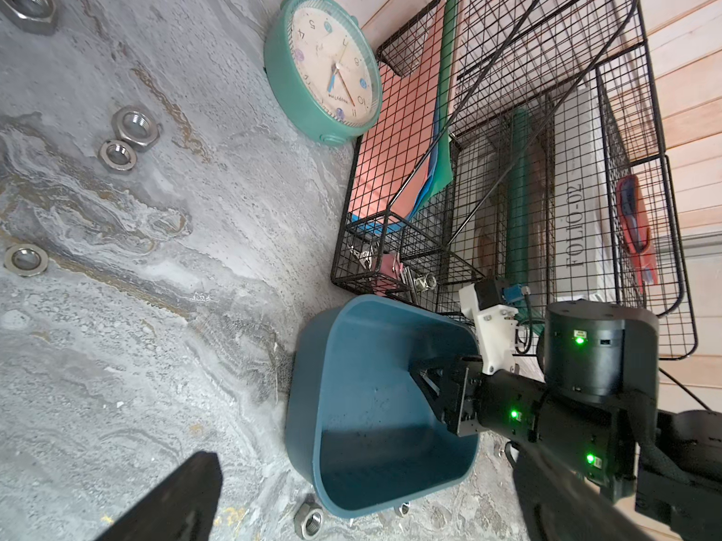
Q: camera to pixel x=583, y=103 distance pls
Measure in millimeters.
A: About 375 mm from the camera.
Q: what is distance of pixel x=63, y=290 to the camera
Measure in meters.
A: Its depth is about 0.190 m.
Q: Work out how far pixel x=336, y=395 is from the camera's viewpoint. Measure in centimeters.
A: Roughly 30.7 cm.
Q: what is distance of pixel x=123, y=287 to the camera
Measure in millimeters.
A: 210 mm or so.
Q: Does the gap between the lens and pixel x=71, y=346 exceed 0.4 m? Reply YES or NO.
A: NO
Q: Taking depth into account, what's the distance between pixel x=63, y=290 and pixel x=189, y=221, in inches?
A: Looks like 3.3 in.
